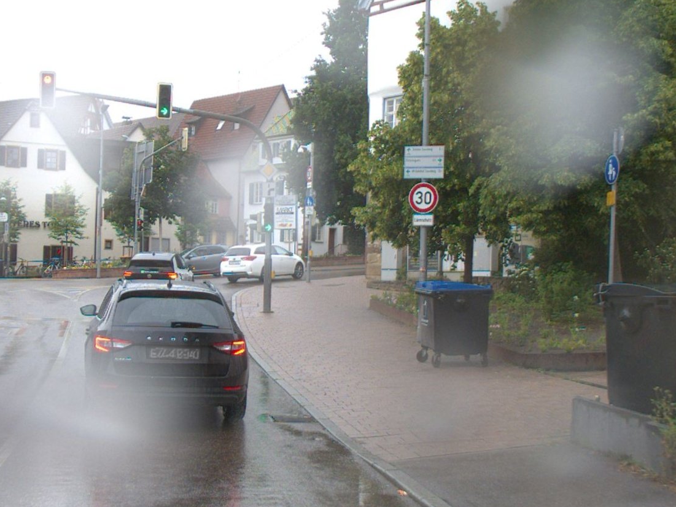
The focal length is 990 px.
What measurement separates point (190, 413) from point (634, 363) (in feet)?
13.5

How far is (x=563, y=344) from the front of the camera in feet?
52.9

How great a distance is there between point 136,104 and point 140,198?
2070 cm

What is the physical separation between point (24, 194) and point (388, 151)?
43.8 metres

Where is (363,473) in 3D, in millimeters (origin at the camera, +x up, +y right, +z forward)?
(-1699, 208, 8046)

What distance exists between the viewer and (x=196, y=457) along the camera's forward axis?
30.9 feet

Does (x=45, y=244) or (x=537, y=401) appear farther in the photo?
(x=45, y=244)

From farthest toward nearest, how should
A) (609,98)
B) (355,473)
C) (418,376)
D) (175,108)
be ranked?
(175,108), (609,98), (418,376), (355,473)

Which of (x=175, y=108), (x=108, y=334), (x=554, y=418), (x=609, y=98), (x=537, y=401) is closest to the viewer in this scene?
(x=108, y=334)

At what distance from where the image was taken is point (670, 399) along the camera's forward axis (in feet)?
24.0

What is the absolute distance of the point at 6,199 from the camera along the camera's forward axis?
52648mm

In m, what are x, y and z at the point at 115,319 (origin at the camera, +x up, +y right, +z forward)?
(-0.62, -2.18, 9.59)

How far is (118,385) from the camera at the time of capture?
952 cm

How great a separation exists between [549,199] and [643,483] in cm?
935

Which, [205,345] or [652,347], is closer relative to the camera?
[652,347]

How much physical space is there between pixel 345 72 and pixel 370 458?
168ft

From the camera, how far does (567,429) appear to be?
9850mm

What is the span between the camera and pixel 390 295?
29.1m

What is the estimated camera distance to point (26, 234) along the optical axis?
64.2m

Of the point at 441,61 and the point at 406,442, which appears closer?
the point at 406,442

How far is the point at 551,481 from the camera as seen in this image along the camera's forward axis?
7.50 meters

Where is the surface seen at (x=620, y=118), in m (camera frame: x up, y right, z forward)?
(2.09, 4.57, 16.66)

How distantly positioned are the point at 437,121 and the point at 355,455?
1663 centimetres
